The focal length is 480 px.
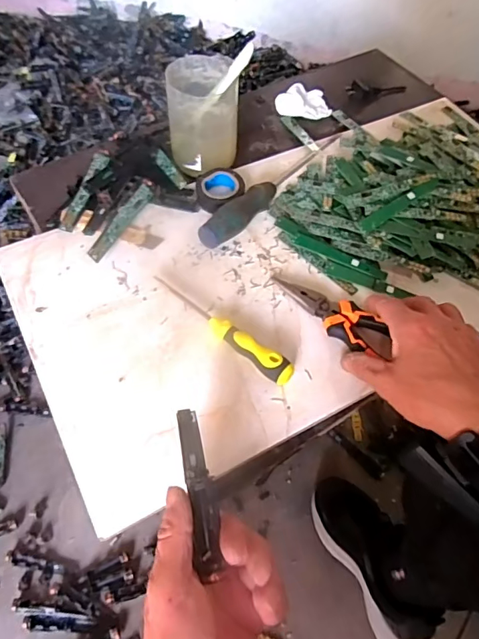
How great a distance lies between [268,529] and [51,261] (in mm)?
530

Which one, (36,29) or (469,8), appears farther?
(36,29)

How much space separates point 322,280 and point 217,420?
0.565 feet

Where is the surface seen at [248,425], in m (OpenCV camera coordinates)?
(0.007, 0.085, 0.386)

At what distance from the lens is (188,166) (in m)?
0.522

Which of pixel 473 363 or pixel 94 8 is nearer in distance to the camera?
pixel 473 363

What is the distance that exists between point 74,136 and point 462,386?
1.113 m

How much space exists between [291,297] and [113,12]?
1227 millimetres

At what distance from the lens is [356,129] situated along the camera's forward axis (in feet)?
1.914

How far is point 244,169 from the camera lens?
1.761 feet

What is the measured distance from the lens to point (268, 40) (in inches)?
49.17

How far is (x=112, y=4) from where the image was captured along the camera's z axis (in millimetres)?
1293

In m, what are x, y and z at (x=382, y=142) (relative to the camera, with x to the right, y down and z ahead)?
(0.172, -0.211, 0.573)

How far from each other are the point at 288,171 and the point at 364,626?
628 millimetres

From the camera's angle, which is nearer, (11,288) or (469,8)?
(11,288)

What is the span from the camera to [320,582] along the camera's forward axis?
2.331 feet

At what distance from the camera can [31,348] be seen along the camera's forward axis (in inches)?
16.04

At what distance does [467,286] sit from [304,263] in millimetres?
163

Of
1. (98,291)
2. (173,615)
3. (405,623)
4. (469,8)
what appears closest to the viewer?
(173,615)

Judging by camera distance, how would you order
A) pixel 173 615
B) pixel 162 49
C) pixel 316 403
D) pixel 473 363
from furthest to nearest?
pixel 162 49
pixel 316 403
pixel 473 363
pixel 173 615

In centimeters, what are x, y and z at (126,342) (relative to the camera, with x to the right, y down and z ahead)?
(-9.7, 2.0, 41.8)

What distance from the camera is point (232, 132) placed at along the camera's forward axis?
511 millimetres

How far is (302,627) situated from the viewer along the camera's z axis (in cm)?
68.4
